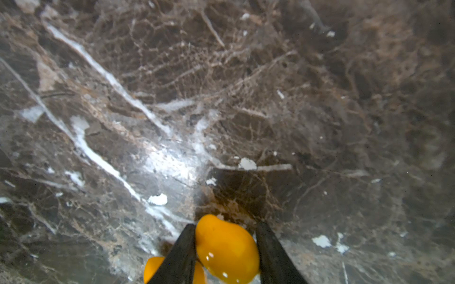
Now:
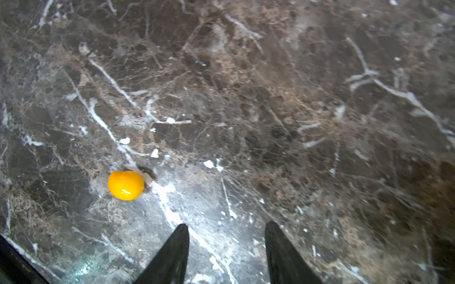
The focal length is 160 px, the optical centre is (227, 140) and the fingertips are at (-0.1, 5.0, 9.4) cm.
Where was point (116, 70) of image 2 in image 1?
[114, 53]
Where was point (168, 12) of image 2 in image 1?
out of view
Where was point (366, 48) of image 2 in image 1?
out of view
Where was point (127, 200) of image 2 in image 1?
out of view
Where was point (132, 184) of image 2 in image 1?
out of view
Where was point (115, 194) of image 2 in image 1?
out of view
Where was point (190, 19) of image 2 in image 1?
out of view
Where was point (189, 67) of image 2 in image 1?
[294, 41]
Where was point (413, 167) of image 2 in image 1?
out of view
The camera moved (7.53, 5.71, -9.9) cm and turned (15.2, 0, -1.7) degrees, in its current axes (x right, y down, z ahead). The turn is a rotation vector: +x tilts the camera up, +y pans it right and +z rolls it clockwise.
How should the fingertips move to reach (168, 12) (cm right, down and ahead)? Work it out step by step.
Same point in image 1: out of view, so can't triangulate
Depth ~ 18.7 cm
Right of the camera ~ -6.9 cm
Down from the camera ~ -14.2 cm
Offset = (right, down, depth) - fingertips = (-6.9, -14.2, 18.7) - (-0.1, 5.0, 9.4) = (-6.8, -19.2, 9.3) cm
Between the fingers? no
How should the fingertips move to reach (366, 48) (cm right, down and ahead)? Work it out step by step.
Same point in image 1: out of view, so can't triangulate
Depth ~ 16.8 cm
Right of the camera ~ 14.6 cm
Down from the camera ~ -9.1 cm
Offset = (right, down, depth) - fingertips = (14.6, -9.1, 16.8) - (-0.1, 5.0, 9.4) = (14.7, -14.1, 7.4) cm
Between the fingers? no
